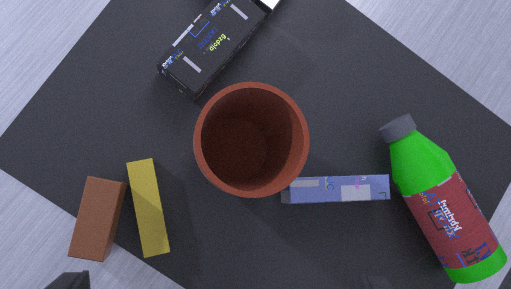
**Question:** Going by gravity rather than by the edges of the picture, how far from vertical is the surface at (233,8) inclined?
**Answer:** 90 deg.

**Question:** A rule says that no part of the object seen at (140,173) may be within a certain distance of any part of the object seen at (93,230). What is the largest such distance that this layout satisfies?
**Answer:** 4mm.

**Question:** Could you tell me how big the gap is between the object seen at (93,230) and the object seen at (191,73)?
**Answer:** 89mm.

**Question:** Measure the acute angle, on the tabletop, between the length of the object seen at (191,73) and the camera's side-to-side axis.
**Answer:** 51 deg.

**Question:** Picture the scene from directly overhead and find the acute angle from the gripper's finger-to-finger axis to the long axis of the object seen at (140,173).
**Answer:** 78 deg.

